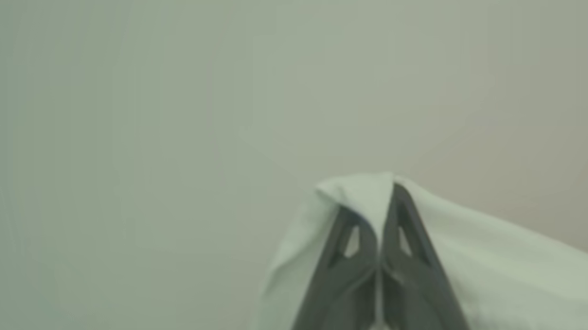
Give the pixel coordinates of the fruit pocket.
Can't see any fruit pocket.
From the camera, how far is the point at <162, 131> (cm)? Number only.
23.1
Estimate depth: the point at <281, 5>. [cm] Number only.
22.7
